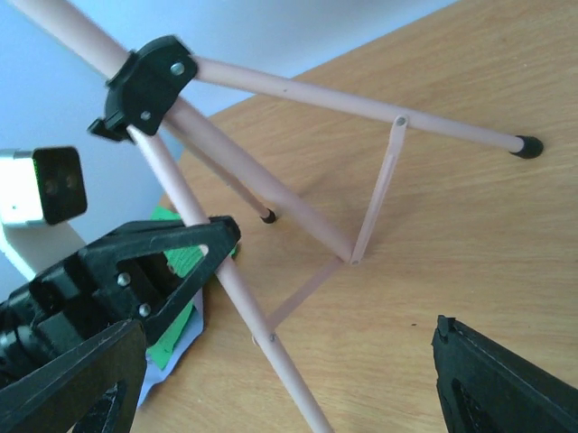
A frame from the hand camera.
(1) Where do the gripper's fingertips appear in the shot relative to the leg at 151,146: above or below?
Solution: Below.
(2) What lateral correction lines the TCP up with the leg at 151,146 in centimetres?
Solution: Left: 7.7 cm.
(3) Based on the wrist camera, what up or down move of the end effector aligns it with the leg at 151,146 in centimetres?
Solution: Up: 2.0 cm.
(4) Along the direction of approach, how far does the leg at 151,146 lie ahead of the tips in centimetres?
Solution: 12.1 cm.
